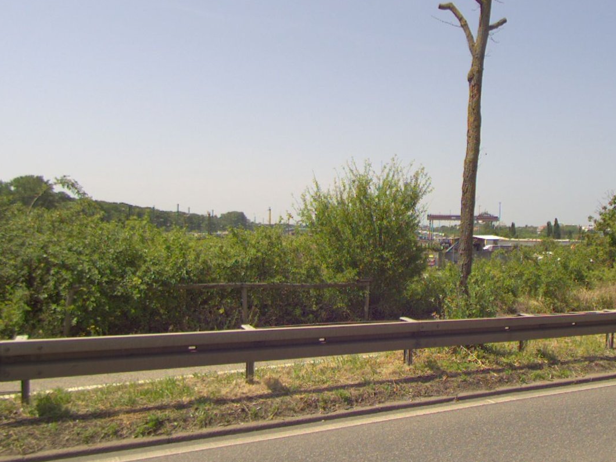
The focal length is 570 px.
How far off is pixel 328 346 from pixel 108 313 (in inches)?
141

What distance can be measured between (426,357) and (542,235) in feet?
35.8

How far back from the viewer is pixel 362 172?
10.7 meters

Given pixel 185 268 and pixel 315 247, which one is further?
pixel 315 247

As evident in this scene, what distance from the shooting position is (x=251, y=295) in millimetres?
9155

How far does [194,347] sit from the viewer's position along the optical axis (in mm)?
5121

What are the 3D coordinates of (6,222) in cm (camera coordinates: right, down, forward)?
(-435, -11, 858)

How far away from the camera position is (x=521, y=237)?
13.8 m

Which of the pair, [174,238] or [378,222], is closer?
[174,238]

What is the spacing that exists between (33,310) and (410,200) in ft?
22.6

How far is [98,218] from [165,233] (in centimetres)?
102

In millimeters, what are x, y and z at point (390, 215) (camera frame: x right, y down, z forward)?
(1632, -282, 11167)

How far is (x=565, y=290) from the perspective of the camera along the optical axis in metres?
14.2

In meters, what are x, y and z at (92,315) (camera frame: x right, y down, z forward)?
(-2.96, 1.13, 8.03)

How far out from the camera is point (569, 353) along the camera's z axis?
762 cm

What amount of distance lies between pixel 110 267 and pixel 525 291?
1138 centimetres

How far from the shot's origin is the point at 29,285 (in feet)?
25.2

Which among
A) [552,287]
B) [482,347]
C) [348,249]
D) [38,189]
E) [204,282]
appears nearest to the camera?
[482,347]

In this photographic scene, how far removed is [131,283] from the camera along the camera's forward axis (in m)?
7.91

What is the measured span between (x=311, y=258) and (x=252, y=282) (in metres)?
2.31

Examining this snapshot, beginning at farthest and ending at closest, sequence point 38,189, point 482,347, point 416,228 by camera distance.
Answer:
point 416,228
point 38,189
point 482,347

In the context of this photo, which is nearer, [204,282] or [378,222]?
[204,282]

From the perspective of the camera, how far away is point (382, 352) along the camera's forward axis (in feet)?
24.1
